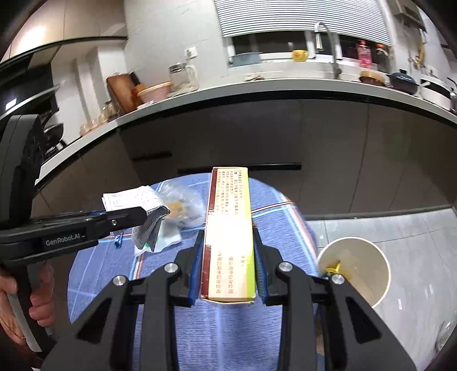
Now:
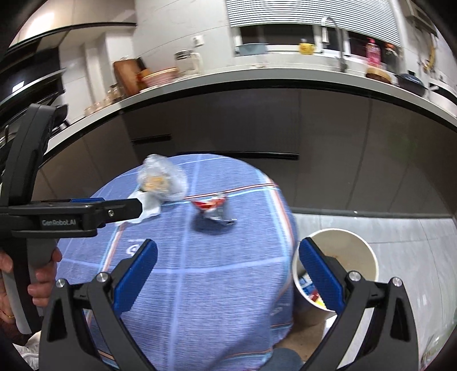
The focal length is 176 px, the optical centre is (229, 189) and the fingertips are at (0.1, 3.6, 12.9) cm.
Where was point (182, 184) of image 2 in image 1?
[200, 209]
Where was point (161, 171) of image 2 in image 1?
[180, 198]
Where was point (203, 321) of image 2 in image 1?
[249, 343]
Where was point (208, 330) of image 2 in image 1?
[255, 350]
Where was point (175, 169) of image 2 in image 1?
[191, 194]
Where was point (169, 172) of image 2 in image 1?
[187, 198]
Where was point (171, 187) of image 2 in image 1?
[190, 213]
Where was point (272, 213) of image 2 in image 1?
[295, 232]
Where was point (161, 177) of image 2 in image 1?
[178, 203]
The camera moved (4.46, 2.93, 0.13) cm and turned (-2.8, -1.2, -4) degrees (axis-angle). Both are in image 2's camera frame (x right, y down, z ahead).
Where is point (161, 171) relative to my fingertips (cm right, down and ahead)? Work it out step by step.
Same point in image 1: (180, 198)
Lens distortion: too large to triangulate
Estimated depth ≈ 31.3 cm
Right of the camera ≈ -12.8 cm
Down from the camera ≈ -3.5 cm
Offset = (right, down, depth) − fingertips = (-12.8, -3.5, 31.3) − (0.1, 3.6, 12.9) = (-12.9, -7.1, 18.4) cm
Would closing now pinch that exact spot? no
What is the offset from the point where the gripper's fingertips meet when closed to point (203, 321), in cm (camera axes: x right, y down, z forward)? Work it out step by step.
Same point in image 1: (249, 343)
Lens distortion: too large to triangulate
Estimated depth ≈ 16.1 cm
Right of the camera ≈ -3.1 cm
Down from the camera ≈ 15.4 cm
Offset = (right, down, depth) − fingertips = (-3.1, 15.4, 16.1) − (0.1, 3.6, 12.9) = (-3.2, 11.8, 3.2) cm
Would closing now pinch that exact spot? no
